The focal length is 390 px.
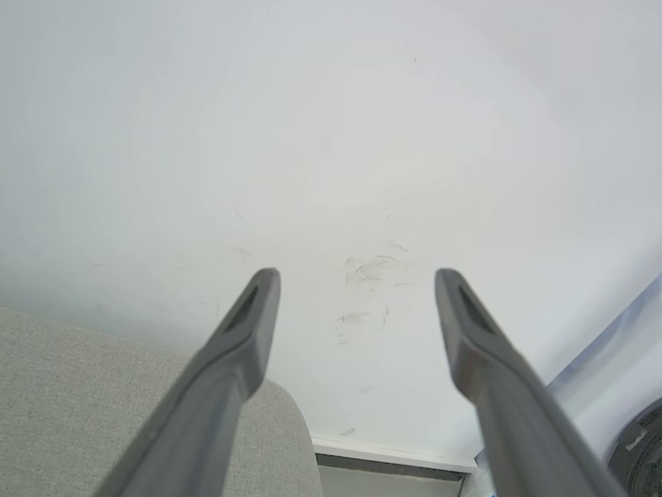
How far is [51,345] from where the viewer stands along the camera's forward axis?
344mm

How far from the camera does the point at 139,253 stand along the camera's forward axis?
506mm

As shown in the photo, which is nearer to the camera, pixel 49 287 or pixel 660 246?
pixel 49 287

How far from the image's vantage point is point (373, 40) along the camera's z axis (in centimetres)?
43.3

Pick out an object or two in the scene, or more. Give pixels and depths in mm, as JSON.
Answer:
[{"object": "scuffed white wall", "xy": [319, 135], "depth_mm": 472}]

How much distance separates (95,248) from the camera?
493 mm

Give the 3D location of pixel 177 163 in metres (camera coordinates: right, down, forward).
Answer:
(-0.177, -0.099, 0.460)

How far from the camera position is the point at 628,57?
1.640 ft

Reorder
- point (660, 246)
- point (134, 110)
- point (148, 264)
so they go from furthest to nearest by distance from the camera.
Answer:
point (660, 246), point (148, 264), point (134, 110)

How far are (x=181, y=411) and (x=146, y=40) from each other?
0.434 m

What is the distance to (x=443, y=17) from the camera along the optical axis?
1.431 ft

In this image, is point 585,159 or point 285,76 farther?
point 585,159

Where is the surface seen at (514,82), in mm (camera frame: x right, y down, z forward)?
(233, -212, 489)

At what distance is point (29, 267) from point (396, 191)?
1.555 feet

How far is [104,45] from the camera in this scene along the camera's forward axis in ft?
1.288

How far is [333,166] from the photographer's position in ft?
1.621

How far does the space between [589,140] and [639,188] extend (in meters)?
0.151

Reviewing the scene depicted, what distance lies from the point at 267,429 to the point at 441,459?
0.612m
